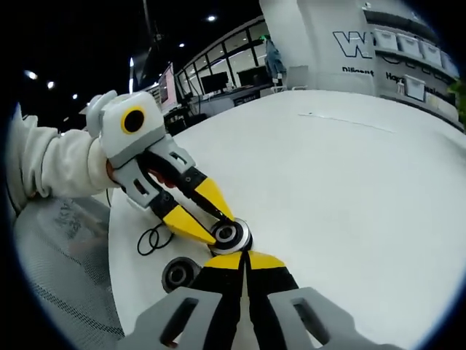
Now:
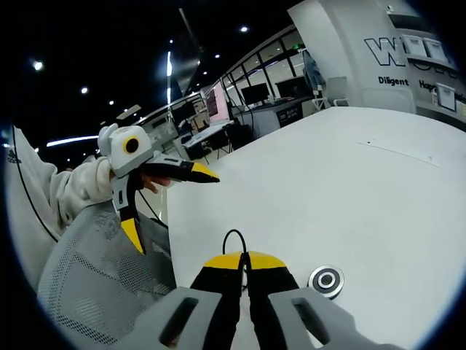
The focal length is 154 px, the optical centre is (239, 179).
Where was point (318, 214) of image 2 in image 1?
[234, 173]
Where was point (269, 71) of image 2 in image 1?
[232, 61]
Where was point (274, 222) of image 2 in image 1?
hidden
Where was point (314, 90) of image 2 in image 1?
[274, 78]
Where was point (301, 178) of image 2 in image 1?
[229, 145]
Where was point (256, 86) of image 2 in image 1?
[216, 74]
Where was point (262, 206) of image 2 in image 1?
hidden
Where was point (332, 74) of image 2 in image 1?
[294, 63]
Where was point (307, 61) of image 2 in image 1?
[270, 50]
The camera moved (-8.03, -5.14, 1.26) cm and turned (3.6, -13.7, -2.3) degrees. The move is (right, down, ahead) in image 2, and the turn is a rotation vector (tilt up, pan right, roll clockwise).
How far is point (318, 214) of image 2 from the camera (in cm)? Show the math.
In image 1: (234, 173)
Lens distortion: too large to triangulate
Depth by eye ≈ 22.8 cm
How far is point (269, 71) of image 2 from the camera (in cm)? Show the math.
In image 1: (232, 61)
Lens distortion: too large to triangulate
Depth by eye ≈ 345.8 cm
